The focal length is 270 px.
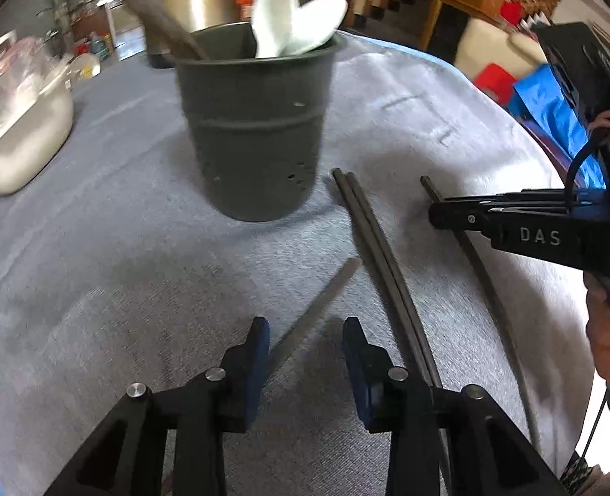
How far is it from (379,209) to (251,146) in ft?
0.34

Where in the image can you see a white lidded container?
[16,134]

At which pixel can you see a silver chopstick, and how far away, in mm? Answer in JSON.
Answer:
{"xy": [316, 306], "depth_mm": 146}

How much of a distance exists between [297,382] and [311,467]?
0.05m

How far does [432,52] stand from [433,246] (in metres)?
2.33

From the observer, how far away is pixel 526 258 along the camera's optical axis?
183 millimetres

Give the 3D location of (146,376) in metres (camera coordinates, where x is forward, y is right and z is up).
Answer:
(0.115, -0.089, -0.071)

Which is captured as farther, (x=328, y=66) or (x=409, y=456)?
(x=328, y=66)

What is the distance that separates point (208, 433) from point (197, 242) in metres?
0.13

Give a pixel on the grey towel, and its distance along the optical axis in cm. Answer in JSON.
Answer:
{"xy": [89, 263], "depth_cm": 14.2}

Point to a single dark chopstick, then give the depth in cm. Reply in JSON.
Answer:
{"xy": [482, 272], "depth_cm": 16.9}

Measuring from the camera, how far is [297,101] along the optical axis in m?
0.11

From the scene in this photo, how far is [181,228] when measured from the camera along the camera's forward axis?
163 millimetres

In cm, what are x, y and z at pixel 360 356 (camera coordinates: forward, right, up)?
(8.6, 2.0, -3.8)

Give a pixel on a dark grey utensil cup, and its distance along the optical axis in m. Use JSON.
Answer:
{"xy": [252, 134], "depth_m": 0.115}

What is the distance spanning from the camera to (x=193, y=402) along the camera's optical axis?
60mm

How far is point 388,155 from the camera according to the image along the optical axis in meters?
0.22

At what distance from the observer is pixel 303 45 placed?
0.10 meters

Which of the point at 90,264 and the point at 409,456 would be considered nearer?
the point at 409,456

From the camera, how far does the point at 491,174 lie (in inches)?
9.07

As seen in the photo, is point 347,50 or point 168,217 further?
point 347,50

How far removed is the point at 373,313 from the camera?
5.79 inches
